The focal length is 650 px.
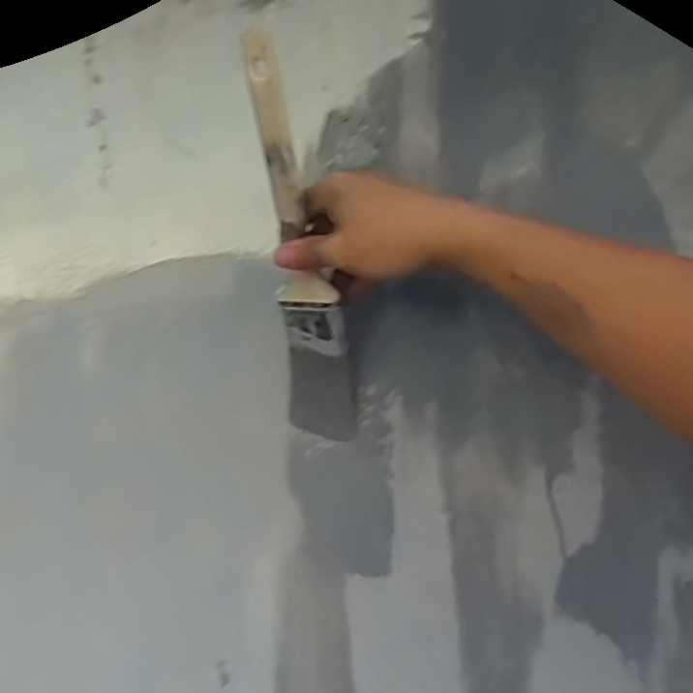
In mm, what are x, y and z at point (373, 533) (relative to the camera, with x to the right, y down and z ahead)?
(20, 140, 485)

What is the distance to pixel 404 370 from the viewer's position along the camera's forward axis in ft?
1.587

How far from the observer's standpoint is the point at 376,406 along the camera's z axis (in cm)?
49.2

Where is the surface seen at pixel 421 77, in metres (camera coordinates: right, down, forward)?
(0.058, -0.209, 0.506)

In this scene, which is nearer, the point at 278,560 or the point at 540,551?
the point at 540,551

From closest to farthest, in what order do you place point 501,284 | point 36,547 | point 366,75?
1. point 501,284
2. point 366,75
3. point 36,547

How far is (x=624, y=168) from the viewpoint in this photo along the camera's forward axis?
45.6 centimetres

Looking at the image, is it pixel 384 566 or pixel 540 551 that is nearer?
pixel 540 551

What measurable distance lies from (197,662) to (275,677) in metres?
0.072

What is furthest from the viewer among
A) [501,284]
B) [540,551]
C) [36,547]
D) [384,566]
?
[36,547]

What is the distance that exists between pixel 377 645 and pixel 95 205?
469mm

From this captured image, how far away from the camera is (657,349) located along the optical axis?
337 mm

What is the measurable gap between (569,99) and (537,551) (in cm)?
32.3

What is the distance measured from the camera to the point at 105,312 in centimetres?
59.7

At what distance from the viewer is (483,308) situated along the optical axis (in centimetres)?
46.0

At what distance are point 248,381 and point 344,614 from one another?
19.8 cm

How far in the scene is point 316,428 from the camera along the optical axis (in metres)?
0.511

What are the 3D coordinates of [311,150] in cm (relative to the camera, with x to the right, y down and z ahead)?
(-2.9, -16.0, 53.1)

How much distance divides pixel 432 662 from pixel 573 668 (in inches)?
3.74

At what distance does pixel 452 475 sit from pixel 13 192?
53.7cm

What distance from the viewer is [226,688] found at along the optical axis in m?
0.519

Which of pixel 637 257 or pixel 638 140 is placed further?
pixel 638 140

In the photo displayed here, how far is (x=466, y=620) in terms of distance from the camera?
17.81 inches
